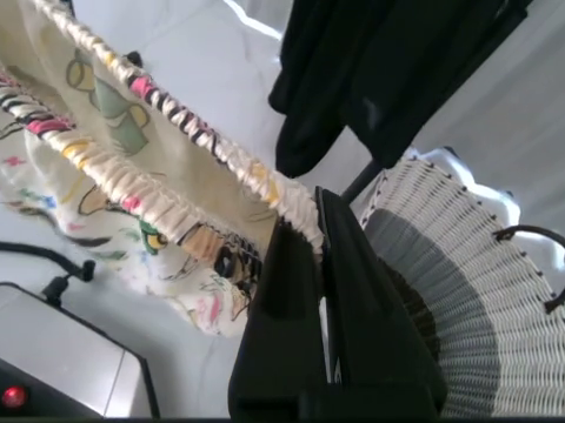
More than 20 inches between the camera and point (171, 47)?
1: No
2: Yes
2: Yes

More than 10 inches between the camera and point (459, 316)?
1: No
2: Yes
2: Yes

More than 16 inches between the camera and point (543, 356)?
1: Yes
2: No
1: Yes

More than 30 inches between the camera and point (233, 107)?
1: No
2: Yes
2: Yes

